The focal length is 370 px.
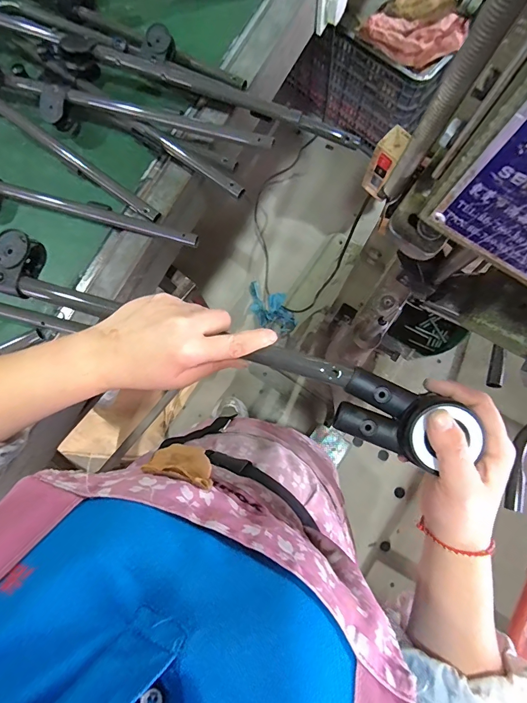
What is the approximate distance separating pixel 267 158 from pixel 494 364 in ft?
4.440

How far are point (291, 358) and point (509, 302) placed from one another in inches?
6.45

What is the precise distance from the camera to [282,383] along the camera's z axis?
1.391m

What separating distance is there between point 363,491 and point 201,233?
1.140 metres

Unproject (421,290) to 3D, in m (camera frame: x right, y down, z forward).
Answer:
(0.113, -0.044, 0.268)

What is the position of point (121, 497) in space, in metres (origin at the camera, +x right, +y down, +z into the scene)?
(-0.080, 0.083, 0.212)

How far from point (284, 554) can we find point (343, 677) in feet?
0.193

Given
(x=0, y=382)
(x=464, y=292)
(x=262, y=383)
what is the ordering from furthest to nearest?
(x=262, y=383) → (x=0, y=382) → (x=464, y=292)

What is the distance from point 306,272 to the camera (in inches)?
54.28

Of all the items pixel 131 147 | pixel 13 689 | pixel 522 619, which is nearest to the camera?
pixel 13 689

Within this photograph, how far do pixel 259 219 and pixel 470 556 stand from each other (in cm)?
140.9

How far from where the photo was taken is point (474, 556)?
10.64 inches

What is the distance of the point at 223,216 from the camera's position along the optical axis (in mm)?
1494

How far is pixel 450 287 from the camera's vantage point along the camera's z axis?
0.269 meters

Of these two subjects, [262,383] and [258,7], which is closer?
[258,7]

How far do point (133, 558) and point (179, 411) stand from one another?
3.963 feet

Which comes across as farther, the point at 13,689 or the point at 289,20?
the point at 289,20

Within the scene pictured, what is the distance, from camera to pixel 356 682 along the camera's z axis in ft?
0.583

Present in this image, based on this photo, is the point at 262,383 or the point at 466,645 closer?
the point at 466,645

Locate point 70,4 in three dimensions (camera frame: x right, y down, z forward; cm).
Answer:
(-32.9, -59.3, 64.0)

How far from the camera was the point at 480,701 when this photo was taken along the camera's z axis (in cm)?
25.3

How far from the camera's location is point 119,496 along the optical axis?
21.3cm

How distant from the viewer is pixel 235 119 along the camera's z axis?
612 mm
